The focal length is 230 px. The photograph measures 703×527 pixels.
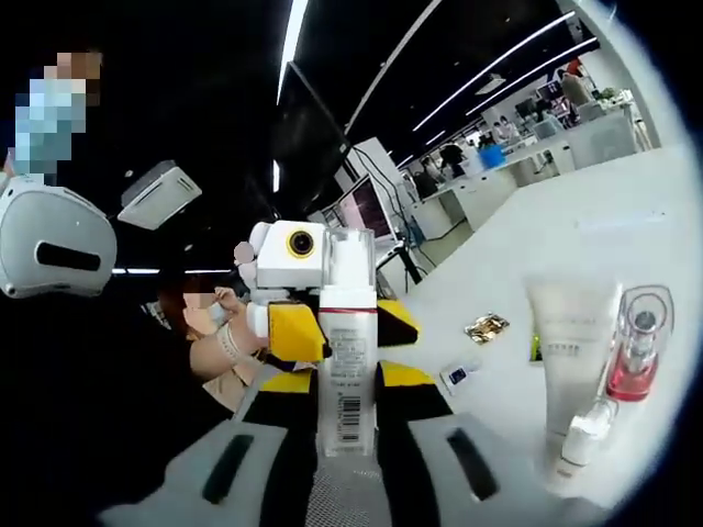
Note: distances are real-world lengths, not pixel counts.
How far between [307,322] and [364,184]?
0.691 m

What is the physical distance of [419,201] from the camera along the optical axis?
11.722 feet

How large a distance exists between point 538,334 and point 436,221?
11.656 feet

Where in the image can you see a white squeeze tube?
[572, 351]

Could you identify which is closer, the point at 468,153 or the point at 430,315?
the point at 430,315

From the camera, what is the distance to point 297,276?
0.661ft

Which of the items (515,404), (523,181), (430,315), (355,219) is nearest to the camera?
(515,404)

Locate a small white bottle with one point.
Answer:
[582, 434]

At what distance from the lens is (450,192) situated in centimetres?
329.5

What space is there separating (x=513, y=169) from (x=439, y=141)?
304.9 cm

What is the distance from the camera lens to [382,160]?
14.783ft

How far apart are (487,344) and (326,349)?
31.1 centimetres

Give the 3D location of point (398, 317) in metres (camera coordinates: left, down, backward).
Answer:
(-0.026, 0.029, -0.121)

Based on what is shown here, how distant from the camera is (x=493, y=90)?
3228mm

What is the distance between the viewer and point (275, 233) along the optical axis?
201 millimetres

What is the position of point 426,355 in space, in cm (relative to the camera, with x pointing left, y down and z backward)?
(-13.6, 16.1, -36.8)

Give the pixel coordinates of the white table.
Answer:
(615, 221)

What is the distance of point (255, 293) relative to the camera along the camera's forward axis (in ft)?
0.611

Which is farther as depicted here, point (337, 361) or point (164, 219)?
point (164, 219)

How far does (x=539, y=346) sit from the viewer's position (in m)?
0.214
